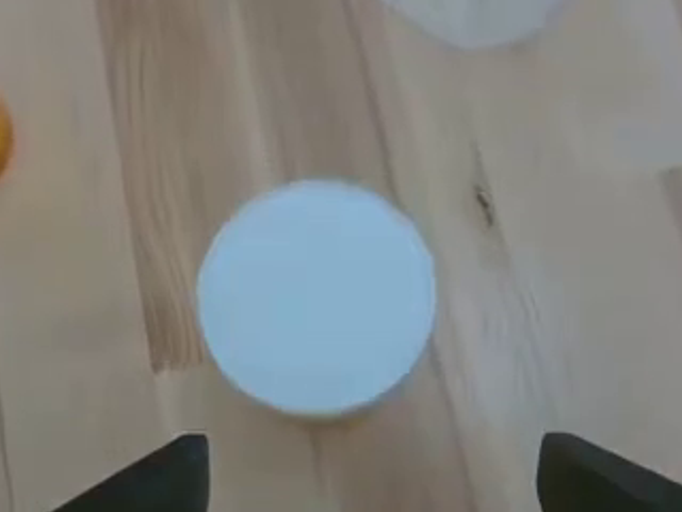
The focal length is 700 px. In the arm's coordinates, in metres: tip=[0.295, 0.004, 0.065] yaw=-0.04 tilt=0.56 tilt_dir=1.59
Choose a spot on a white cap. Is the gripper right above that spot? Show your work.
White cap: at (318, 265)
Going straight down, the gripper lands at: (359, 468)
Error right in the picture ≈ -0.009 m
Error up in the picture ≈ 0.036 m
Picture right, in the arm's axes = (cos(yaw), sin(yaw)) = (cos(-0.04), sin(-0.04)) = (0.999, -0.040)
Picture up, in the arm's axes = (-sin(yaw), cos(yaw)) = (0.040, 0.999)
Move = error right × picture right + error up × picture up = -0.009 × (0.999, -0.040) + 0.036 × (0.040, 0.999) = (-0.008, 0.036) m
Goal = tip + move = (0.295, 0.004) + (-0.008, 0.036) = (0.287, 0.040) m
Distance to move = √((-0.008)² + 0.036²) = 0.037 m
Lined up (within 0.02 m)? 0.037 ≥ 0.02, so no
